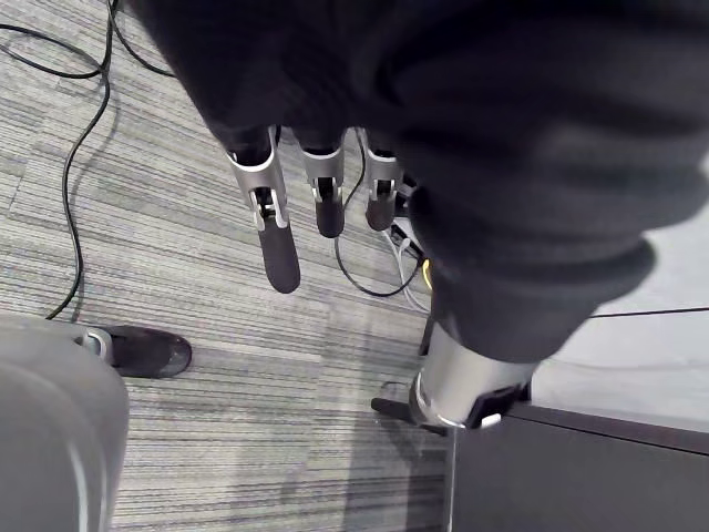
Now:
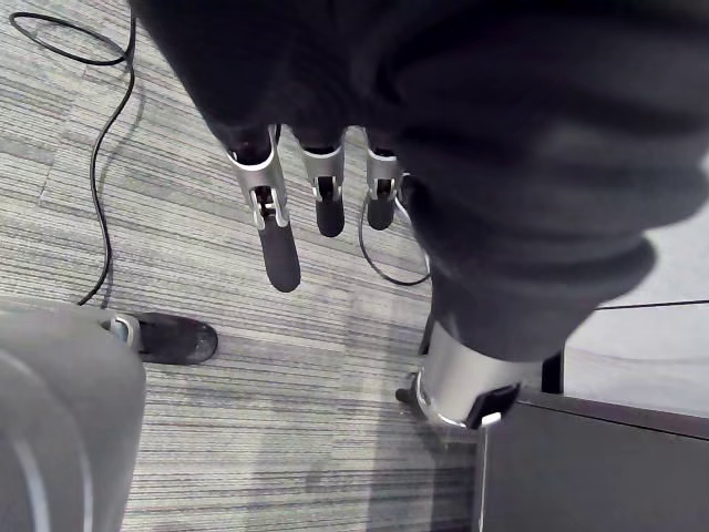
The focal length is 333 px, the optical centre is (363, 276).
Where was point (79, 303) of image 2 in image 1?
[48, 316]
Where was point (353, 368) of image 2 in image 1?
[330, 378]
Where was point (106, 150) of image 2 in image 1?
[80, 162]
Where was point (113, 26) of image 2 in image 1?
[89, 39]
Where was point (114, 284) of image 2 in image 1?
[85, 297]
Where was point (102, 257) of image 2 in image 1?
[73, 270]
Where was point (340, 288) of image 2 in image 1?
[317, 300]
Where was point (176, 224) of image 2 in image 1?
[150, 236]
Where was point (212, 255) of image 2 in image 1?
[186, 267]
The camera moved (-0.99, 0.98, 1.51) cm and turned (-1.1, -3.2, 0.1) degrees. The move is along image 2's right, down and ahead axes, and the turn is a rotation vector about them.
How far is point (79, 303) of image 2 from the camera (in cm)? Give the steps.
Same point in image 1: (48, 316)
Lens distortion: small
Corrected for the turn = (48, 316) rotated by (1.1, 3.2, -0.1) degrees = (82, 308)
Shift in y = 308 − 303 = 5 px, too small to triangulate
Depth by eye ≈ 44.8 cm
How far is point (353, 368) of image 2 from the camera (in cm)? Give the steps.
Same point in image 1: (330, 378)
Lens distortion: small
Corrected for the turn = (330, 378) rotated by (1.1, 3.2, -0.1) degrees = (349, 371)
Shift in x = 349 − 353 = -4 px, too small to triangulate
Depth by eye ≈ 62.4 cm
